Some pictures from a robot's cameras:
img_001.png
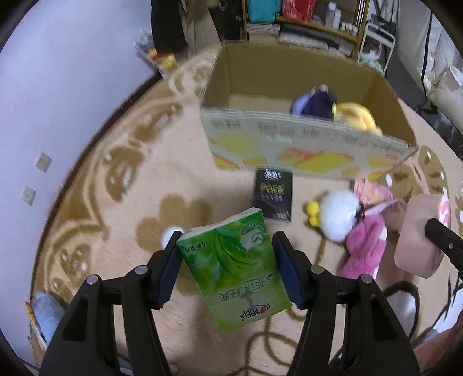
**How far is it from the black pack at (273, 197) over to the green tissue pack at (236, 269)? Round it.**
about 0.12 meters

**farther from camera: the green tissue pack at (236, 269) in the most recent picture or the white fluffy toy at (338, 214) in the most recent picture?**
the white fluffy toy

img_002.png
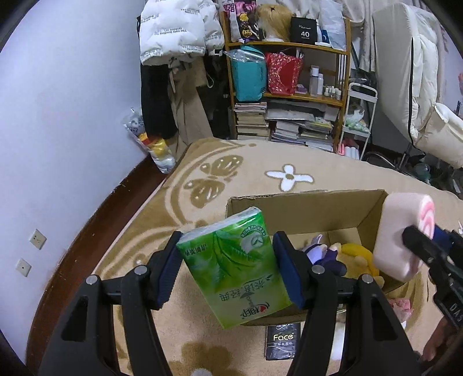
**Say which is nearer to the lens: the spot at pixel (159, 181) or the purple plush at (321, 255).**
the purple plush at (321, 255)

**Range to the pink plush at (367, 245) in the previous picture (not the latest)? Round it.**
about 0.14 meters

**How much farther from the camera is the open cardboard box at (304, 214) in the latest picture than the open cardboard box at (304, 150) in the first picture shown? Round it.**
0.07 meters

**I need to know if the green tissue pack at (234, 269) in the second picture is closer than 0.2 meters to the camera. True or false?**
true

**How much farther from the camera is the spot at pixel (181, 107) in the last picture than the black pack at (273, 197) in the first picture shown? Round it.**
0.76 meters

